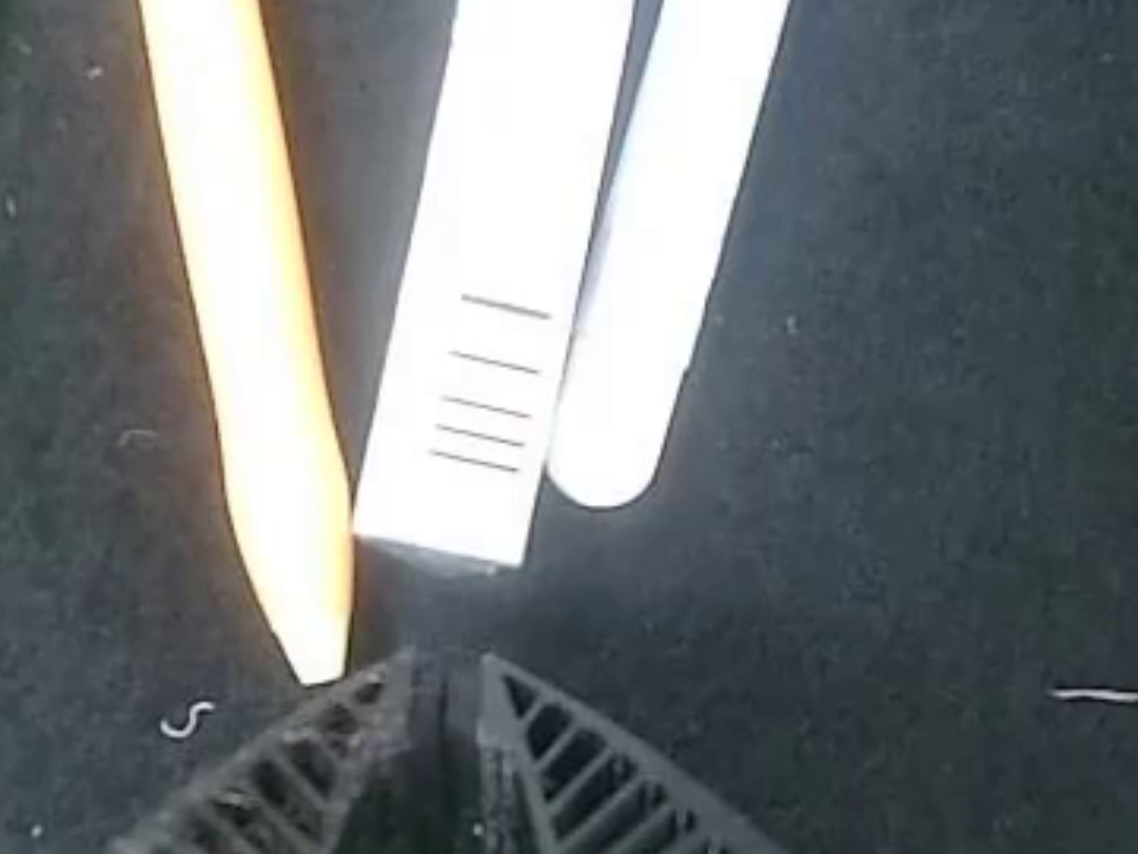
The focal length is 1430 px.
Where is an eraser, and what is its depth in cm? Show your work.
Pixel: (494, 216)
Opposite edges: (417, 209), (587, 244)
Size in the image = √((587 - 417)² + (244 - 209)²) = 174 px
True size ≈ 1.6 cm
Distance from the camera = focal length · true size / size in the image = 1430 · 1.6 / 174 = 13.1 cm
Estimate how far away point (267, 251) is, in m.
0.135
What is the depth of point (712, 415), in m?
0.144
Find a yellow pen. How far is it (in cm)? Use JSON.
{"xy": [235, 216], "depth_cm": 13.4}
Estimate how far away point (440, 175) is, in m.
0.128
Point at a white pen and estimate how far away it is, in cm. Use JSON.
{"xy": [690, 121], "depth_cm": 14.0}
